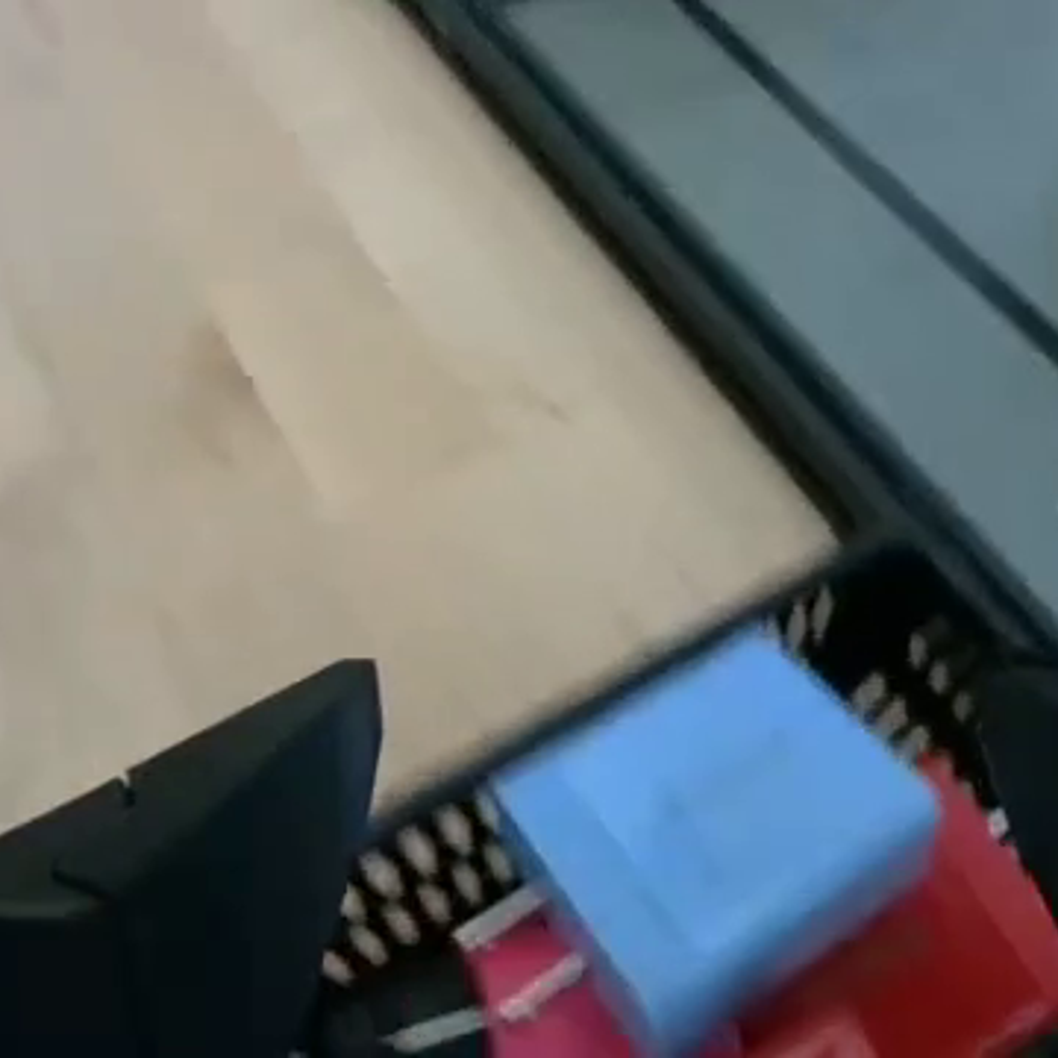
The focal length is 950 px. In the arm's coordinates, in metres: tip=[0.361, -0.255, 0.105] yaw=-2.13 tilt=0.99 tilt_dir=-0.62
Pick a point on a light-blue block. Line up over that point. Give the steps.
Light-blue block: at (715, 809)
Where the gripper would land: (630, 816)
Offset right in the picture ≈ 0.012 m
Offset up in the picture ≈ 0.002 m
Picture right, in the arm's axes = (cos(yaw), sin(yaw)) = (cos(-2.13), sin(-2.13)) = (-0.531, -0.848)
Picture up, in the arm's axes = (-sin(yaw), cos(yaw)) = (0.848, -0.531)
Move = offset right × picture right + offset up × picture up = 0.012 × (-0.531, -0.848) + 0.002 × (0.848, -0.531) = (-0.005, -0.011) m
Goal = tip + move = (0.361, -0.255) + (-0.005, -0.011) = (0.356, -0.266) m
Distance to move = √((-0.005)² + (-0.011)²) = 0.012 m
Already lined up (within 0.02 m)? 0.012 < 0.02, so yes
